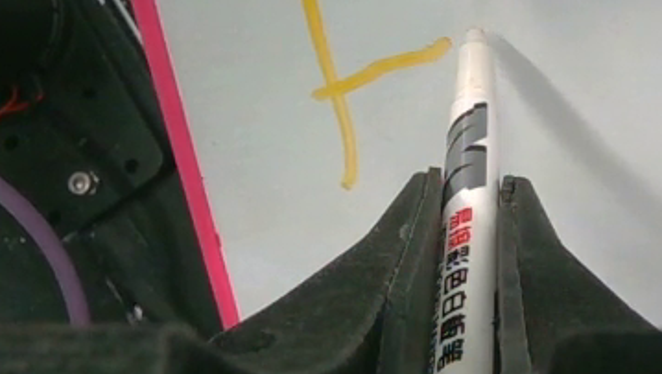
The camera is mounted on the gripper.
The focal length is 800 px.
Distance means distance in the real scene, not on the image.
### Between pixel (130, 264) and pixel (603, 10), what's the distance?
My estimate is 26.8 centimetres.

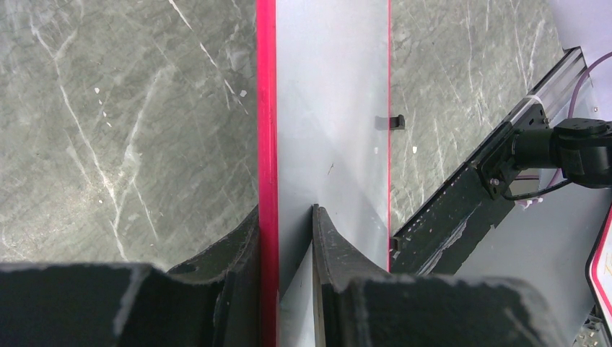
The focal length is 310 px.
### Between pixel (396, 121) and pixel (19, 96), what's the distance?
My estimate is 37.7 centimetres.

